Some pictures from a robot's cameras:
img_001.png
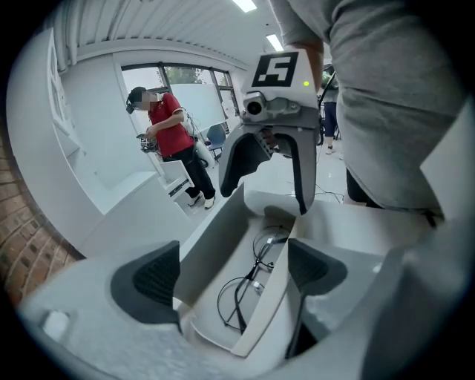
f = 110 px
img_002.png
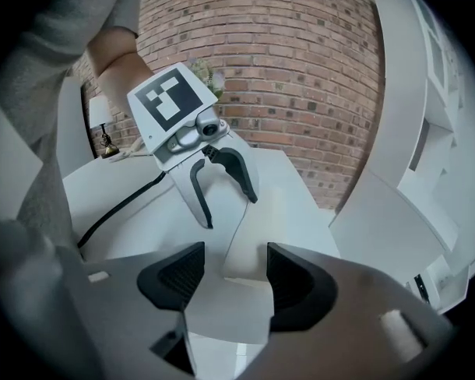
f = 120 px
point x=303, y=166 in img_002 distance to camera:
0.61 meters
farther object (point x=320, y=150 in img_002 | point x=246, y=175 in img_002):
point x=320, y=150 in img_002
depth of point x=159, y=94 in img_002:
0.09 meters
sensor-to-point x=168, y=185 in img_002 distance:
0.27 meters
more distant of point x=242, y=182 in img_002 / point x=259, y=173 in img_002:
point x=259, y=173 in img_002
